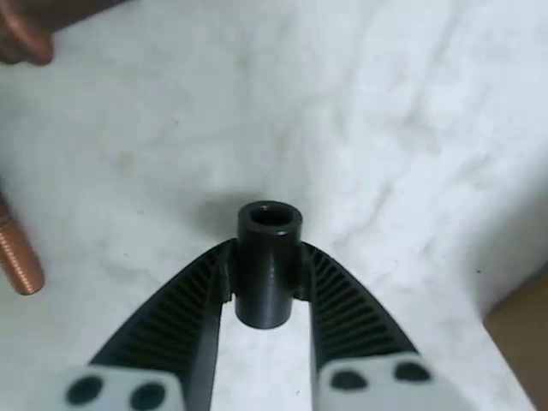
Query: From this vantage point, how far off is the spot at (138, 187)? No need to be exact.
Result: 12 cm
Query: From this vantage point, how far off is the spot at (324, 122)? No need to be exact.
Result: 12 cm
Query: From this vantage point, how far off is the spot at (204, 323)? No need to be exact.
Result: 10 cm
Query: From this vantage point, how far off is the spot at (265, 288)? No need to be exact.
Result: 12 cm
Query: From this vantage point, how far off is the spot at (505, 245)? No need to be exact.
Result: 13 cm
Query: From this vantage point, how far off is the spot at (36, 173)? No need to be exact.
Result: 12 cm
